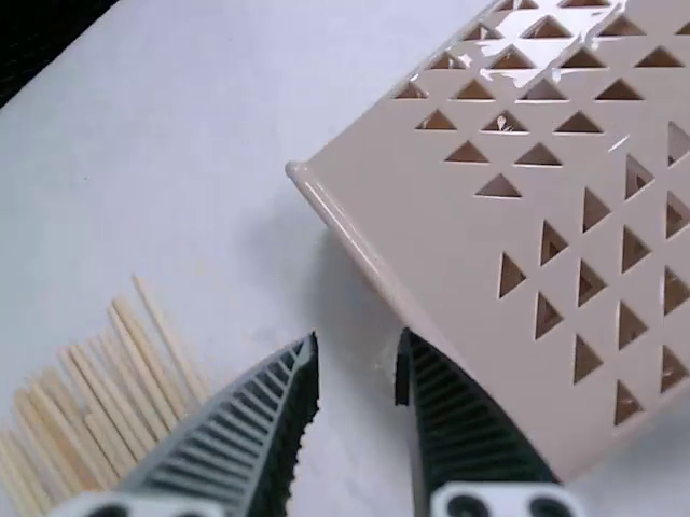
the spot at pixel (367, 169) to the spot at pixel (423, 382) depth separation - 6.4 cm
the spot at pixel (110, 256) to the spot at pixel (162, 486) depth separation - 17.2 cm
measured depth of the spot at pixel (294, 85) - 24.7 cm
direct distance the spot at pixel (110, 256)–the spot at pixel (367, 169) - 15.5 cm
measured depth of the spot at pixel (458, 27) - 22.8 cm
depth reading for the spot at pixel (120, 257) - 25.6 cm
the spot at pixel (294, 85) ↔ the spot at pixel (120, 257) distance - 12.7 cm
